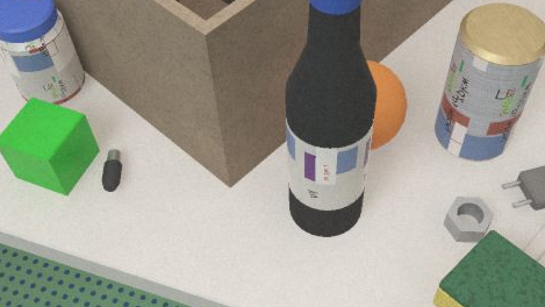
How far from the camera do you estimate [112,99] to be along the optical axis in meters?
0.619

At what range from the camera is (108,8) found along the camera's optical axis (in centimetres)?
50.4

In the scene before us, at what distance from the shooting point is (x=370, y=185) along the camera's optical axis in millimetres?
548

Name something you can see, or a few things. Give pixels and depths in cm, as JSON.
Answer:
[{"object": "can", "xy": [489, 79], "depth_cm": 47.8}, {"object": "bottle", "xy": [330, 104], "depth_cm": 40.2}]

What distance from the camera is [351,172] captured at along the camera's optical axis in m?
0.456

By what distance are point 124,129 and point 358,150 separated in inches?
9.72

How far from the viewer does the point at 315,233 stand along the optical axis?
51.7cm

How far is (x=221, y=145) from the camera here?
1.670 feet

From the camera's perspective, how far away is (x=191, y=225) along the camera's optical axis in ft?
1.744

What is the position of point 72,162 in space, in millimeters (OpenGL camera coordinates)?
(-164, -7, -545)

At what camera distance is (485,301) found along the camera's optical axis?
44.3cm

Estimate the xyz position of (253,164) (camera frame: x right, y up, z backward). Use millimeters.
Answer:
(-16, -10, -560)
